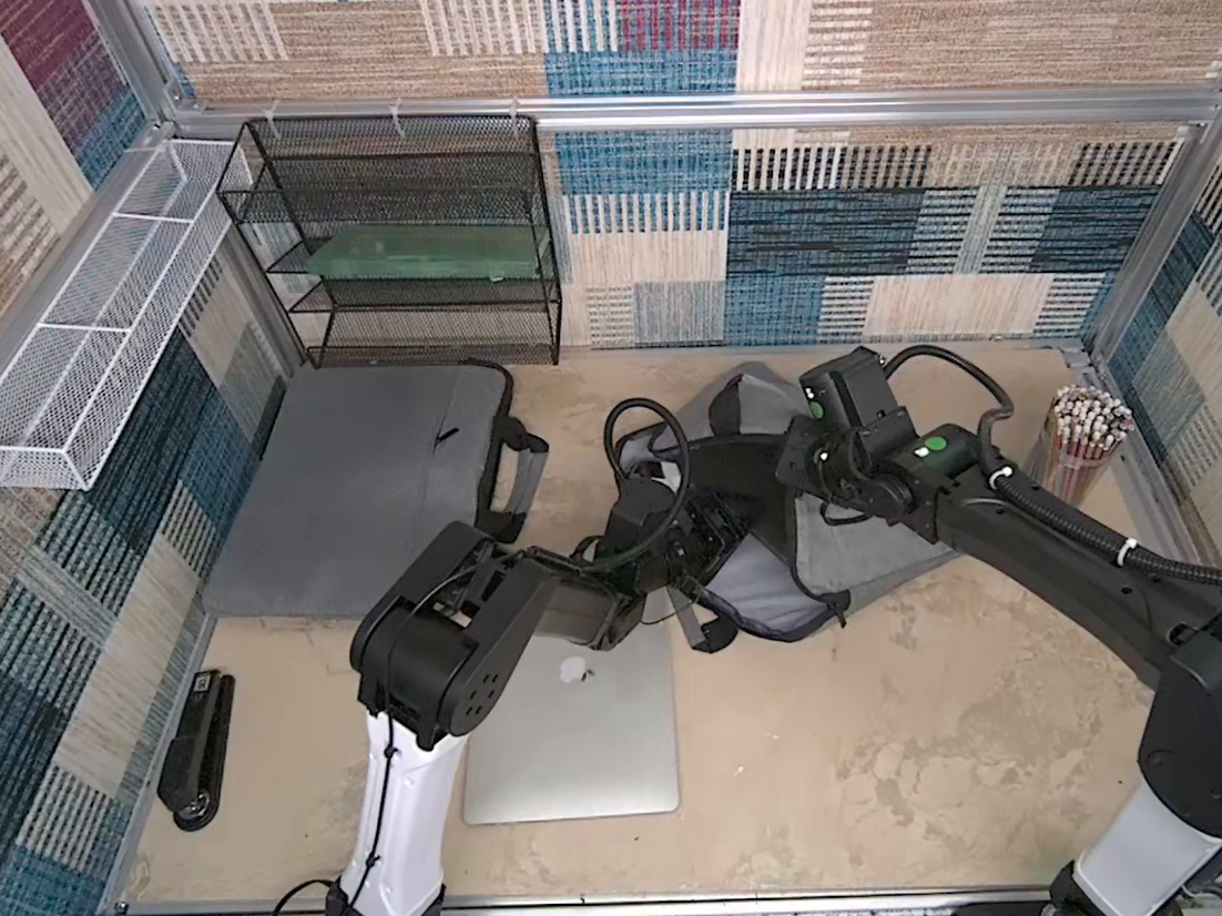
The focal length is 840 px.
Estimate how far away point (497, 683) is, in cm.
56.7
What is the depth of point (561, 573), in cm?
66.6
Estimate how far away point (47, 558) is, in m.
0.771
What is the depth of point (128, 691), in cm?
88.0
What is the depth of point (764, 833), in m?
0.822
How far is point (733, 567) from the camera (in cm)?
98.4
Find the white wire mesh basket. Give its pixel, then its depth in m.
(53, 418), 0.716 m
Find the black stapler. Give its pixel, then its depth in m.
(190, 782), 0.803 m
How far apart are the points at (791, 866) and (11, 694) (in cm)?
71.4
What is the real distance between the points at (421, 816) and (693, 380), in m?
0.720
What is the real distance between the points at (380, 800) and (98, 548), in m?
0.463
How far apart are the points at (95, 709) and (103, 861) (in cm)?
15.5
